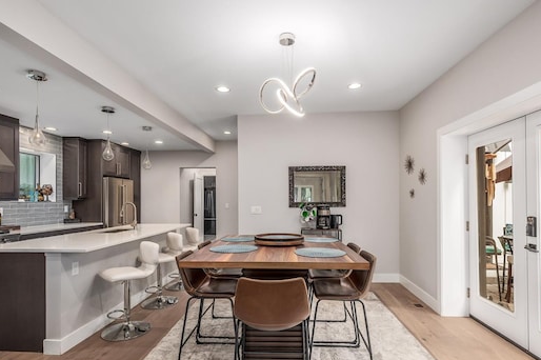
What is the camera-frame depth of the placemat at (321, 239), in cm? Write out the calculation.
Edges: (304, 239), (338, 240)
Physical span across the line of sight ≈ 32.0 cm
Apparent span = √((338 - 304)² + (240 - 239)²) = 34 px
Focal length ≈ 310 px
Distance from the camera = focal length · physical span / apparent span = 310 · 32.0 / 34 = 291.8 cm
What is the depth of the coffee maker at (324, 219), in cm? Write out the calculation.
Edges: (323, 206), (323, 229)
Physical span across the line of sight ≈ 34.0 cm
Apparent span = 229 - 206 = 23 px
Distance from the camera = focal length · physical span / apparent span = 310 · 34.0 / 23 = 458.3 cm
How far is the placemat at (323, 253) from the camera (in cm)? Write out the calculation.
Edges: (295, 252), (345, 252)
Physical span across the line of sight ≈ 35.6 cm
Apparent span = 345 - 295 = 50 px
Distance from the camera = focal length · physical span / apparent span = 310 · 35.6 / 50 = 220.7 cm
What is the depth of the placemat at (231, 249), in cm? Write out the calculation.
Edges: (209, 248), (256, 248)
Physical span across the line of sight ≈ 35.7 cm
Apparent span = 256 - 209 = 47 px
Distance from the camera = focal length · physical span / apparent span = 310 · 35.7 / 47 = 235.5 cm
